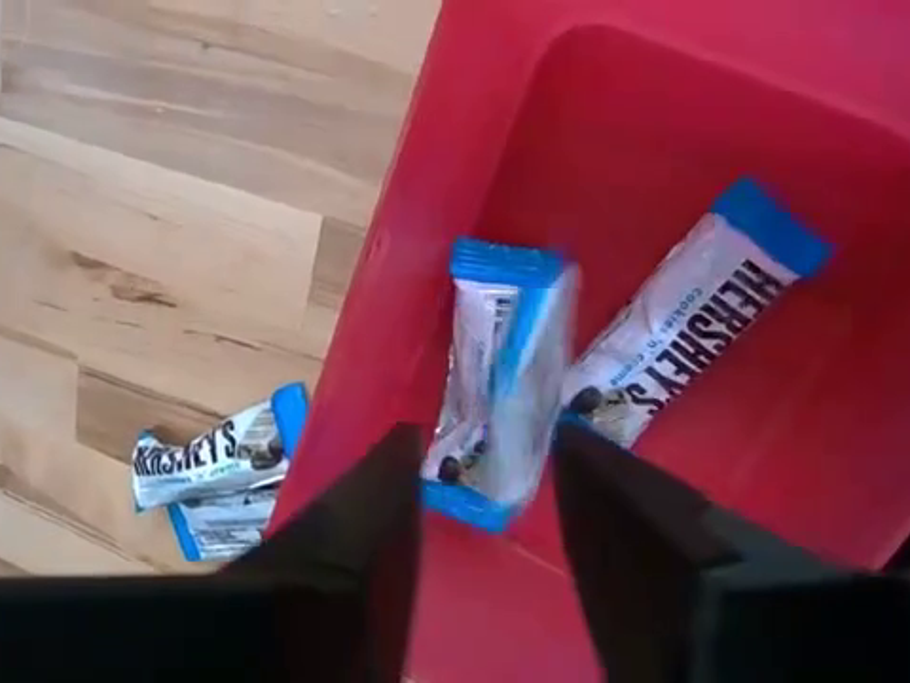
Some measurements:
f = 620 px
Looking at the image, does the red bin @ column 806, row 361 sit to the right of the end effector?
Answer: yes
Tell me how far the end effector's fingertips are from the blue-and-white candy packet @ column 497, row 380. Answer in centimetres. Digits only.
Answer: 6
How much distance separates the camera from the red bin @ column 806, row 361, in centimetres? Digits only.
Answer: 18
